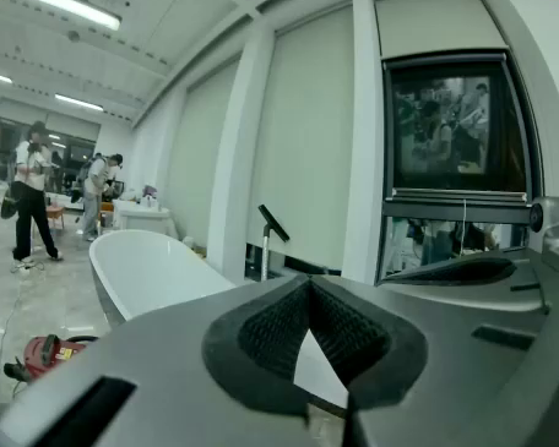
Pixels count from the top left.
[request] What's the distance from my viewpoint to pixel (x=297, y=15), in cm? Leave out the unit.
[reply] 93.5
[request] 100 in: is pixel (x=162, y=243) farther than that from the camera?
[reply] No.
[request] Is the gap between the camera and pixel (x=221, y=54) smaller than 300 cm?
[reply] Yes.
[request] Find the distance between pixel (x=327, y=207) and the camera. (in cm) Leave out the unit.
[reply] 94.3
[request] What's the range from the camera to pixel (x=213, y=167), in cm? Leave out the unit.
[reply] 163.8
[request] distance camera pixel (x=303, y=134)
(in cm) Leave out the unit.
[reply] 102.6
